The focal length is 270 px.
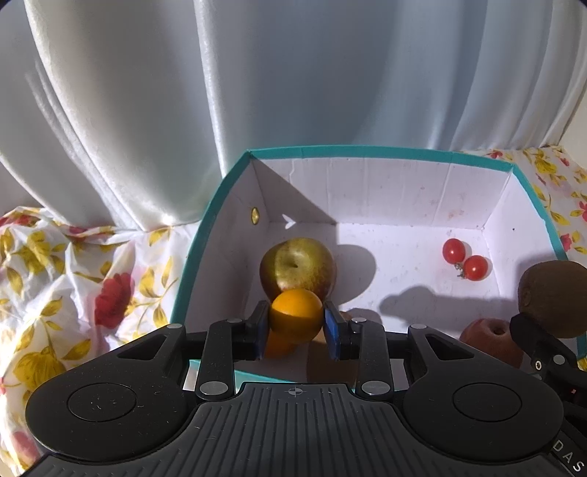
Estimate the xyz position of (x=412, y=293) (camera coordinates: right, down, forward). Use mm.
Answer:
(120, 52, 257)

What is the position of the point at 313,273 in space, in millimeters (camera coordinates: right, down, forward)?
(17, 26, 225)

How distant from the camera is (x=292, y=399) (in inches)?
2.26

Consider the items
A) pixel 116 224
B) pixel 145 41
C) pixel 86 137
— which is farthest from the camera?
pixel 116 224

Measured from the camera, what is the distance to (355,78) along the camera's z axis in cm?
26.6

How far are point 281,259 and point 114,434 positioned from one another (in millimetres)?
202

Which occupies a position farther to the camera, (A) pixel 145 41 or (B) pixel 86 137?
(B) pixel 86 137

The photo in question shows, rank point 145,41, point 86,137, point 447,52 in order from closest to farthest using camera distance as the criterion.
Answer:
point 145,41 → point 86,137 → point 447,52

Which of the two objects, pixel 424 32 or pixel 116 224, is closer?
pixel 424 32

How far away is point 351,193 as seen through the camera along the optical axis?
0.286 metres

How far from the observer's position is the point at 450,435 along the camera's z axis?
40mm

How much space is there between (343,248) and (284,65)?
20.5 cm

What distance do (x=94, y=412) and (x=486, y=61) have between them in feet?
1.540

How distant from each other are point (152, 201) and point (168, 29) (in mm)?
207

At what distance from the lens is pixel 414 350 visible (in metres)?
0.079

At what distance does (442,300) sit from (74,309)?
0.418 metres

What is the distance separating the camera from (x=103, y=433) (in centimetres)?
3.7

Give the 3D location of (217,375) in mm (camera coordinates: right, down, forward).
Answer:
(-21, 36, 66)

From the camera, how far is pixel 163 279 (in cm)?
30.8

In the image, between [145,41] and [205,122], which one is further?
[205,122]

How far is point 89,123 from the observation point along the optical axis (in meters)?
0.201

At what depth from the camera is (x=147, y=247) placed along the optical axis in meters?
0.343

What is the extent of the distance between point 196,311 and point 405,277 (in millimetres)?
205
